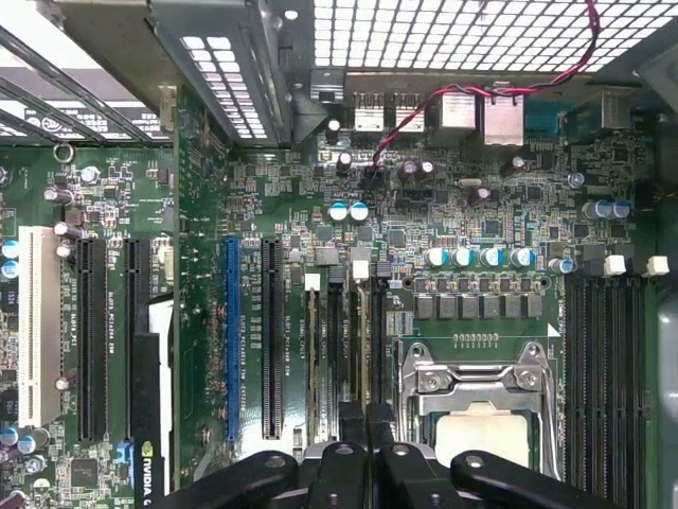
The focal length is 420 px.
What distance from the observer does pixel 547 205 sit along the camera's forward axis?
20.2cm

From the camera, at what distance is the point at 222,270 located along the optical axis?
17.7 centimetres

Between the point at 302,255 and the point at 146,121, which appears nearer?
the point at 146,121

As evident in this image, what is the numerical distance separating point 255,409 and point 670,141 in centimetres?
23.2

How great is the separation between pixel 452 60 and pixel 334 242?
0.294ft

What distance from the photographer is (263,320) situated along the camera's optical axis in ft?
0.63

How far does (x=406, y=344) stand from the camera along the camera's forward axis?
19.8cm

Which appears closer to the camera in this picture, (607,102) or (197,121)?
(197,121)

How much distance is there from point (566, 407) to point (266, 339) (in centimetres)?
14.7

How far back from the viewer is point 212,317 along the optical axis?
15.8 cm

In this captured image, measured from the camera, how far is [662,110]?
0.20m

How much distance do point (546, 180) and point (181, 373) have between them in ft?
0.60

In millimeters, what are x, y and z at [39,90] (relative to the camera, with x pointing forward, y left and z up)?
(135, 97, 55)

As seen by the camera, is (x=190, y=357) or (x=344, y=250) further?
(x=344, y=250)

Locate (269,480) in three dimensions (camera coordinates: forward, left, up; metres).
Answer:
(0.085, 0.014, -0.045)

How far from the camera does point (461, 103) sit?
0.564 ft

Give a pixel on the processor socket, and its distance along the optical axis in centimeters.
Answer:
(477, 424), 19.2 centimeters

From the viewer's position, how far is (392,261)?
198 millimetres
